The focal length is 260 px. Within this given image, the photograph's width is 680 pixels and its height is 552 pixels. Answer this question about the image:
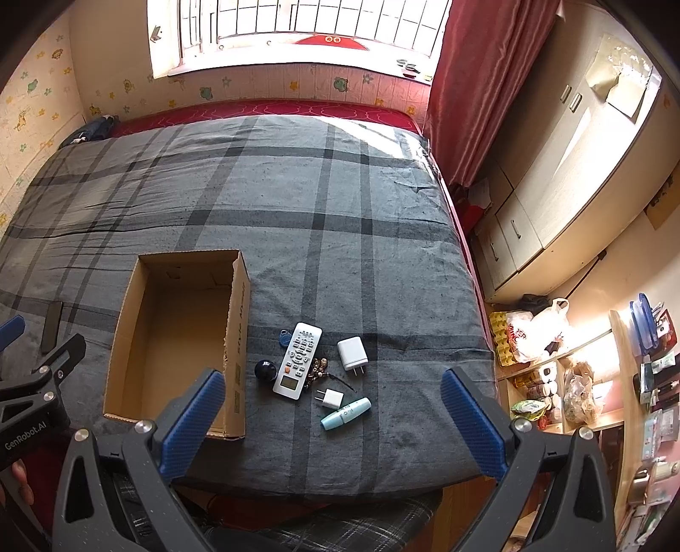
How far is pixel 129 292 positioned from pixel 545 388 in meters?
1.510

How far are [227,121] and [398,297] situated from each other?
910mm

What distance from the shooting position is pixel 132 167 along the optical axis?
2.156 ft

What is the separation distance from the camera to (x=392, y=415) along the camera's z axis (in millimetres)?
415

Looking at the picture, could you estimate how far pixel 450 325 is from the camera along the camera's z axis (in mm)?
503

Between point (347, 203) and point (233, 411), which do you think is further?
point (347, 203)

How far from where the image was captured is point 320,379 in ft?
1.451

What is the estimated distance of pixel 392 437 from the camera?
0.392 meters

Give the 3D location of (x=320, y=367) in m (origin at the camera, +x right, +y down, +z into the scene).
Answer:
(-0.026, 0.129, 0.452)

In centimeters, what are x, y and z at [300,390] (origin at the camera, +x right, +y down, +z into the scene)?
(-5.9, 16.0, 41.7)

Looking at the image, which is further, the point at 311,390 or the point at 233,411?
the point at 311,390

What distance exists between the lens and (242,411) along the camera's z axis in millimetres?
377

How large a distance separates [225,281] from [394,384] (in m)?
0.376

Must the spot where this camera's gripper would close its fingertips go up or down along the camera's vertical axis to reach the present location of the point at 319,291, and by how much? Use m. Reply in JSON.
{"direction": "up", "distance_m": 0.044}

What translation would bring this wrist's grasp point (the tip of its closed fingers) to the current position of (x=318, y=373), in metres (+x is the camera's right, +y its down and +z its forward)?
(-0.031, 0.099, 0.311)

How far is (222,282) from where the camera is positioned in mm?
488

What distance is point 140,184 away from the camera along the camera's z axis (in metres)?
0.632

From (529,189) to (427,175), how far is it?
626mm

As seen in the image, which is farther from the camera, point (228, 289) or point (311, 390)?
point (228, 289)

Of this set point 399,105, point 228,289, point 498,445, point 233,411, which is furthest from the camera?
point 399,105

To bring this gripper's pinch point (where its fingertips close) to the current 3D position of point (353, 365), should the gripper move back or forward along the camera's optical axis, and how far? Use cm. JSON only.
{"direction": "forward", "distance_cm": 31.1}

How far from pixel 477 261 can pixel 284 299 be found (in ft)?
4.213

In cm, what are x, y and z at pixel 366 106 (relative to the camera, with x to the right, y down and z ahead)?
(16.0, -94.7, 106.1)

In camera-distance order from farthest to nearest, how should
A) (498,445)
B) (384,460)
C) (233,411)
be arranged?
(384,460)
(233,411)
(498,445)

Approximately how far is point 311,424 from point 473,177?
1.374 metres

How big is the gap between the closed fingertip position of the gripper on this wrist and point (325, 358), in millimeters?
345

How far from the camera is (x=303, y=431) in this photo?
1.283 ft
